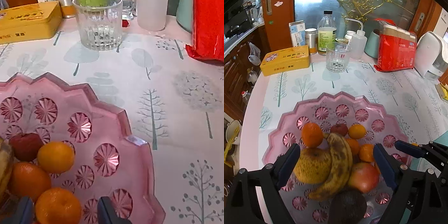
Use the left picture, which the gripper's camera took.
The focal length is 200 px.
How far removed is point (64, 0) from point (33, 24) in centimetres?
11.0

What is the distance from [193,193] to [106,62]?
0.764ft

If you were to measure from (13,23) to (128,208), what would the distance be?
0.390m

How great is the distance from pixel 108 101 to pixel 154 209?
0.172m

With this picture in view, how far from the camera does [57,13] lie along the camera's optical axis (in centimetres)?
39.1

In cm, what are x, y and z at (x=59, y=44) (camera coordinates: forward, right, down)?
(35.9, -9.3, -13.3)

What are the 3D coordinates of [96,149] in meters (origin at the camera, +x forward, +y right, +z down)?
(0.181, -0.014, 0.034)

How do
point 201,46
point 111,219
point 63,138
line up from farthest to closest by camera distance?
point 201,46
point 63,138
point 111,219

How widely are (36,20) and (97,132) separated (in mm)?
285

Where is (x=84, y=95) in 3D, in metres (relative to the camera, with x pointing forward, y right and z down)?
(0.187, -0.025, -0.016)

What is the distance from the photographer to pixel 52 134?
8.04 inches

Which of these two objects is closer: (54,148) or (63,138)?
(54,148)

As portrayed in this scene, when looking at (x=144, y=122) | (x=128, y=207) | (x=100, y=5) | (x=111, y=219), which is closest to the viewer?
(x=111, y=219)

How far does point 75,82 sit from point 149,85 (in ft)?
0.359

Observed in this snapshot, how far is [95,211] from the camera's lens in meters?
0.159

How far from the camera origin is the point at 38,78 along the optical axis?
0.200 m

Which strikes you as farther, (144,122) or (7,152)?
(144,122)

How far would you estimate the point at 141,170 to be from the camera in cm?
14.4

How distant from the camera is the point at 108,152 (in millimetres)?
173

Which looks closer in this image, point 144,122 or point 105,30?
point 144,122

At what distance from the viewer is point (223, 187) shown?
0.204 m

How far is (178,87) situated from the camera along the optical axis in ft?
0.967

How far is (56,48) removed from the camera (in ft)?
1.158
